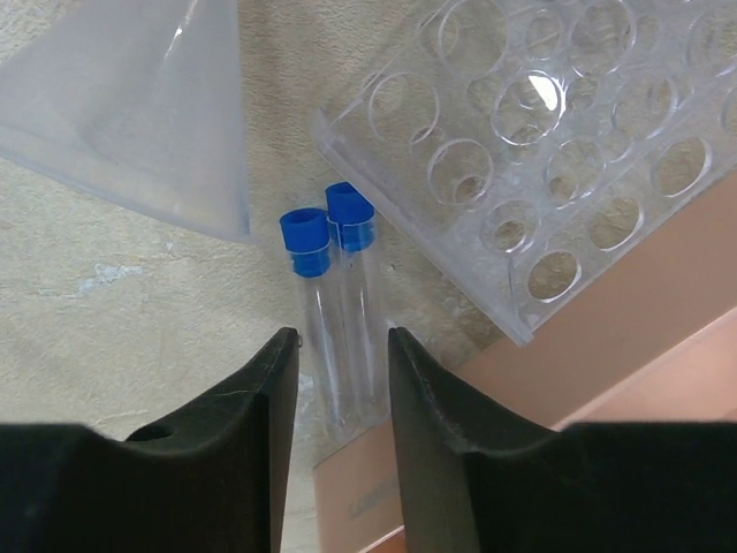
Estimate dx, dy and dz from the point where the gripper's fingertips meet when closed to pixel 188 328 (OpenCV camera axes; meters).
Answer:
(-0.048, -0.001, 0.004)

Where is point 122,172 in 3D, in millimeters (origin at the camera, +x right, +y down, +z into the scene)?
(-65, -27, 129)

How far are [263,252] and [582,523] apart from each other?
0.398ft

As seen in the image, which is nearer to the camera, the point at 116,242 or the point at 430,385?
the point at 430,385

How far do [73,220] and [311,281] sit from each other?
2.69 inches

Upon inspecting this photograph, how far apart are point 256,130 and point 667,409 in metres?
0.156

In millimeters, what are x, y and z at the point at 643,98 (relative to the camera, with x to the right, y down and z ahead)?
(77, -50, 143)

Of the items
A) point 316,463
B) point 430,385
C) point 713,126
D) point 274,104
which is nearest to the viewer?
point 430,385

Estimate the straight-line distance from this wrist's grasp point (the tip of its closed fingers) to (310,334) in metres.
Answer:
0.016

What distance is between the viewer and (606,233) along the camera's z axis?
161mm

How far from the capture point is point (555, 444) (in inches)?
1.60

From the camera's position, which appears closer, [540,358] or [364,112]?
[364,112]

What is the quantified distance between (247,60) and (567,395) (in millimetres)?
124

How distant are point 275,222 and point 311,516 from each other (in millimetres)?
128

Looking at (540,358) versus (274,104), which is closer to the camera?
(274,104)

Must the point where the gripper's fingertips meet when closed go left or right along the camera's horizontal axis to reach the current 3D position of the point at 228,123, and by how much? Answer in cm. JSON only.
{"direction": "left", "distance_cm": 2.8}

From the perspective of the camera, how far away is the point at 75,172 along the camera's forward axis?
12.7 cm

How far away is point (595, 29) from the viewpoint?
132mm

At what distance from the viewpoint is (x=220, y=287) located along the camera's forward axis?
5.87 inches

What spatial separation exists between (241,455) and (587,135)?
0.420 feet

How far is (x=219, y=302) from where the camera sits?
151 mm

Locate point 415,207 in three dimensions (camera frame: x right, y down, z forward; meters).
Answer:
(0.013, -0.020, 0.147)

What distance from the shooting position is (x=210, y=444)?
0.063 meters

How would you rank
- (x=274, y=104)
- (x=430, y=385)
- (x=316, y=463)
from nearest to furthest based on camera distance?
(x=430, y=385) < (x=274, y=104) < (x=316, y=463)

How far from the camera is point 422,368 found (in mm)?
107

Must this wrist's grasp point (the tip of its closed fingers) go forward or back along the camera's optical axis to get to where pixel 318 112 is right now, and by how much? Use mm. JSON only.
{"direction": "back", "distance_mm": 18}

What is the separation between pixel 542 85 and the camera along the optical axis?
137mm
